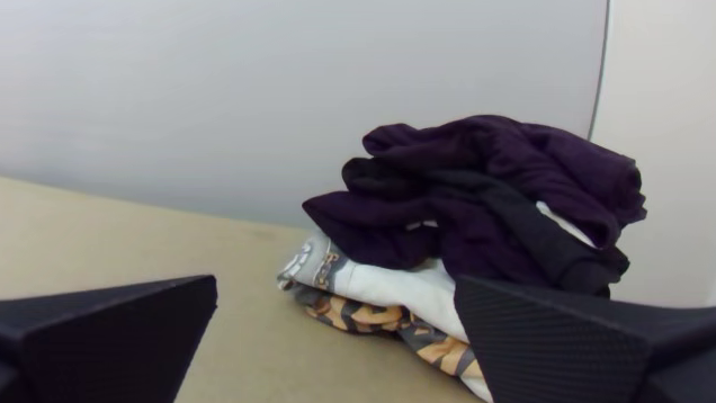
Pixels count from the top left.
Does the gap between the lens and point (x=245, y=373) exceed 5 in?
Yep
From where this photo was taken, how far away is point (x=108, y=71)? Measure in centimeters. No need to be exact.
Approximately 51 cm
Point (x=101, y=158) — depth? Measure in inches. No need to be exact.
Approximately 21 in
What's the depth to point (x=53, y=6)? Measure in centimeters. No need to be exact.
Approximately 45 cm
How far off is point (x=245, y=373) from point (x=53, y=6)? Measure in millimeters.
Approximately 666 mm
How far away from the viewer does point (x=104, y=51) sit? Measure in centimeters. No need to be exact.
Approximately 49 cm
